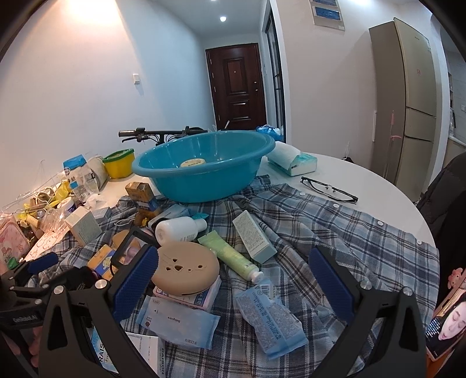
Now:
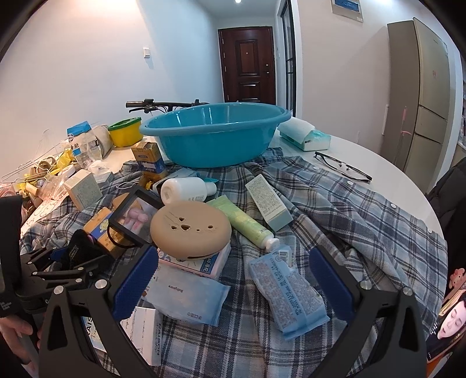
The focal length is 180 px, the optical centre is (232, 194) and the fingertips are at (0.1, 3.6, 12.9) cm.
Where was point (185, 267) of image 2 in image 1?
[181, 300]
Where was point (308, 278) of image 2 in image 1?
[291, 304]
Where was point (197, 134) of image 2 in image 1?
[185, 175]
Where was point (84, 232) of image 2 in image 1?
[88, 269]
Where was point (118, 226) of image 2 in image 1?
[120, 265]
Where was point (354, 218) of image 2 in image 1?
[336, 245]
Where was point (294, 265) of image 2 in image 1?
[276, 296]
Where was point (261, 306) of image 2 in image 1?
[247, 332]
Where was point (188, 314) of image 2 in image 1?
[185, 340]
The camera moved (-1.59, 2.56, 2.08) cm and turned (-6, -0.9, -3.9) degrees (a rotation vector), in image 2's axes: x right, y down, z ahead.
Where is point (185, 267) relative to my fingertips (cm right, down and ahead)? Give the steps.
Match in image 1: (181, 300)
Lens distortion: too large to triangulate
Estimated depth ≈ 15.9 cm
Right of the camera ≈ -4.5 cm
Down from the camera ≈ 7.0 cm
Offset = (right, down, depth) − fingertips = (-4.5, 7.0, 15.9) − (0.1, 3.6, 12.9) = (-4.6, 3.4, 3.0) cm
Would closing now pinch that exact spot? no
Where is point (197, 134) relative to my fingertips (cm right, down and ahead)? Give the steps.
Match in image 1: (185, 175)
Lens distortion: too large to triangulate
Estimated depth ≈ 26.8 cm
Right of the camera ≈ -5.5 cm
Down from the camera ≈ -9.4 cm
Offset = (right, down, depth) − fingertips = (-5.5, -9.4, 26.8) − (0.1, 3.6, 12.9) = (-5.6, -13.0, 13.9) cm
Would closing now pinch that exact spot? no
